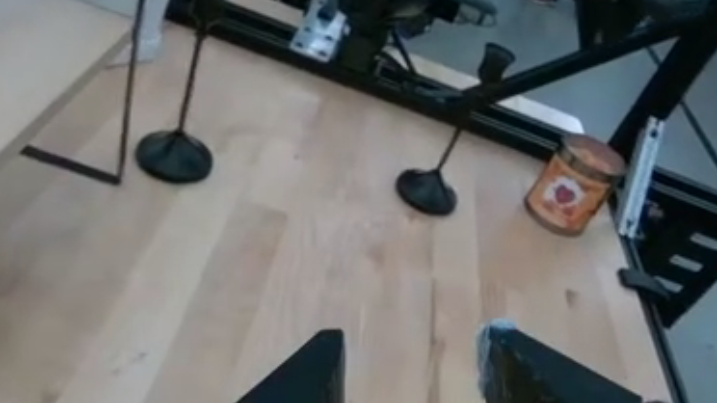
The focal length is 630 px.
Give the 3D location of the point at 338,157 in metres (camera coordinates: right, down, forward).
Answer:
(-0.022, -0.046, 0.669)

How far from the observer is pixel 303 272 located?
51.6 cm

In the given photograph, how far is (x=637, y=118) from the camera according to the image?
2.613 feet

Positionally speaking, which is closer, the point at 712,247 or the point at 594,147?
the point at 594,147

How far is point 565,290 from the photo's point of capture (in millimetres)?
623

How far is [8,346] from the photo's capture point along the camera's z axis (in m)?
0.38

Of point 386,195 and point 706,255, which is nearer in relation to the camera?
point 386,195

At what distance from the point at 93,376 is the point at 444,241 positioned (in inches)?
13.84

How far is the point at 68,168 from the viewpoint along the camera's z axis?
516 mm

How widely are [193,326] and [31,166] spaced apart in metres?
0.20

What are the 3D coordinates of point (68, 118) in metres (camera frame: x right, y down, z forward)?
(-0.264, -0.075, 0.568)

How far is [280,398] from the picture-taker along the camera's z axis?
0.08 m

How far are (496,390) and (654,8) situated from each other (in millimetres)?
582

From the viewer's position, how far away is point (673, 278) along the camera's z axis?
35.75 inches

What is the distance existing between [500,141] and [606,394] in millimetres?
776

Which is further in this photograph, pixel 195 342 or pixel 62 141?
pixel 62 141

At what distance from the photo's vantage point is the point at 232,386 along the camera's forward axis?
409mm

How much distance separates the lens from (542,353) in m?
0.09

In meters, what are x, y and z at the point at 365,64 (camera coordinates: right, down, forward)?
(0.008, -0.171, 0.799)

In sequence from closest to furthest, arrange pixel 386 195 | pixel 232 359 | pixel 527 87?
pixel 232 359 → pixel 386 195 → pixel 527 87

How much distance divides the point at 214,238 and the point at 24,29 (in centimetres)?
20.6

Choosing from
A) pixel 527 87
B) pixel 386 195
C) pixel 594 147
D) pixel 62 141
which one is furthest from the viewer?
pixel 527 87

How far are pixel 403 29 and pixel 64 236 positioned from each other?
0.50m
